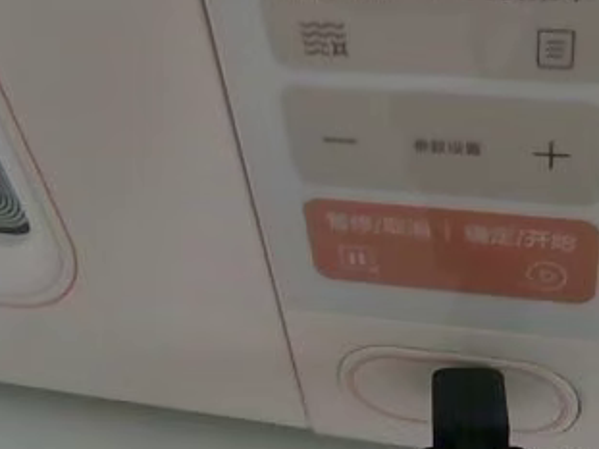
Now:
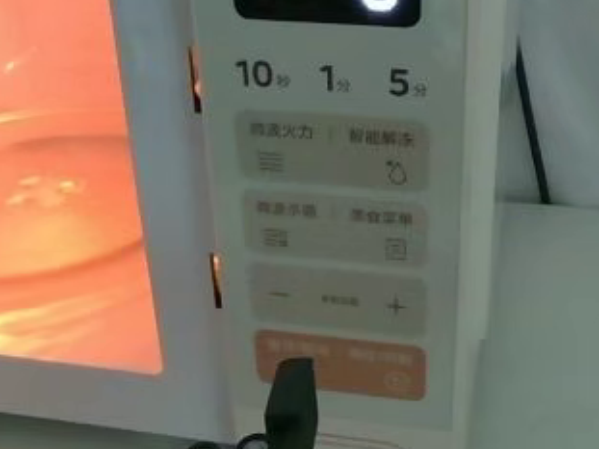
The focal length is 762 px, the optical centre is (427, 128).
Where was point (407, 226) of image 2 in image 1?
[579, 3]
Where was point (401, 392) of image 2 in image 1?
[554, 291]
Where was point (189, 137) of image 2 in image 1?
out of view
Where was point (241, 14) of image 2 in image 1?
out of view
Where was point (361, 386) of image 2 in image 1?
[485, 282]
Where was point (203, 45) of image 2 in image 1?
out of view
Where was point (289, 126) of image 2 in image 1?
out of view
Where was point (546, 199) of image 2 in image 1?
out of view
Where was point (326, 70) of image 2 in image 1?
out of view
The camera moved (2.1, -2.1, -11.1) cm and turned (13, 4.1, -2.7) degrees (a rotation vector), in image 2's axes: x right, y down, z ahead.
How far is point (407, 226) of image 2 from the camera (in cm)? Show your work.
In image 1: (579, 3)
Lens distortion: small
Corrected for the turn = (579, 3) rotated by (-13, -4.1, 2.7) degrees = (523, 183)
Disparity in x = 523 - 407 = 116 px
Pixels from centre = 523 - 427 = 96 px
Depth = (focal length · move right - pixels from centre · move ahead) / disparity = (762 · 2.1 - 96 · (-11.1)) / 116 = (1600.2 - (-1065.6)) / 116 = 2665.8 / 116 = 23.0 cm
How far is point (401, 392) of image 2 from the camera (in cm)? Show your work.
In image 1: (554, 291)
Lens distortion: small
Corrected for the turn = (554, 291) rotated by (-13, -4.1, 2.7) degrees = (494, 487)
Disparity in y = 487 - 392 = 95 px
Pixels from centre = 487 - 128 = 359 px
Depth = (focal length · move down - pixels from centre · move ahead) / disparity = (762 · (-2.1) - 359 · (-11.1)) / 95 = (-1600.2 - (-3984.9)) / 95 = 2384.7 / 95 = 25.1 cm
